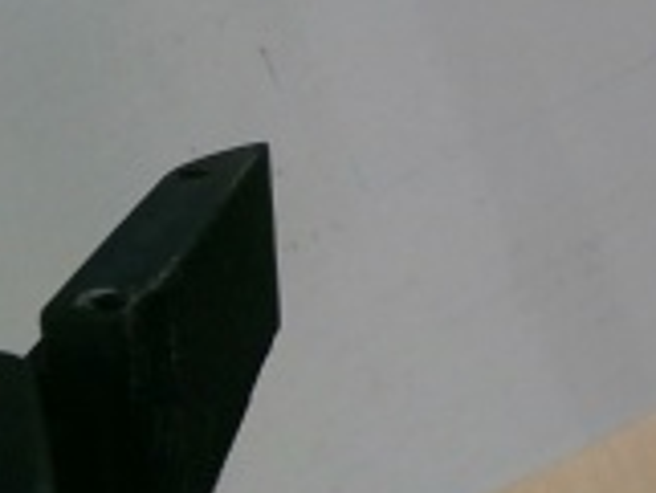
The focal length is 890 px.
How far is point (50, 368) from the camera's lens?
74 mm

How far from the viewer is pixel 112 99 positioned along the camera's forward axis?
333mm

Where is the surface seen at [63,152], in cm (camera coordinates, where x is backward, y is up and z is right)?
(-33.5, 3.5, -9.3)

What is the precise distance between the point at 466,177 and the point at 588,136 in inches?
1.97

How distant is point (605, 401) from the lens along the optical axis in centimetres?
33.8

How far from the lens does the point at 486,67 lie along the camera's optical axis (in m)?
0.327

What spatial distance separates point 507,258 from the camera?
0.334 m

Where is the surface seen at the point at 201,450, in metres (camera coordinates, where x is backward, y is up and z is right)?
(-0.085, -0.018, -0.011)

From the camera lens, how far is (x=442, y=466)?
34.2 centimetres

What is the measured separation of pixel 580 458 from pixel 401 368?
8.5 cm

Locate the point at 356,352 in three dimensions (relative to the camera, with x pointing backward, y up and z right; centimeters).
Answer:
(-33.9, -3.9, 1.2)

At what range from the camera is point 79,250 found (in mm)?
338

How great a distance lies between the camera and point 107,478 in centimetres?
7.7

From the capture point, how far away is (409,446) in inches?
13.46

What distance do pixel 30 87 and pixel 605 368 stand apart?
23.7cm

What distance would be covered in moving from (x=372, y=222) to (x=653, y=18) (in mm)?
134

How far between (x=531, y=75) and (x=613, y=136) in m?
0.040
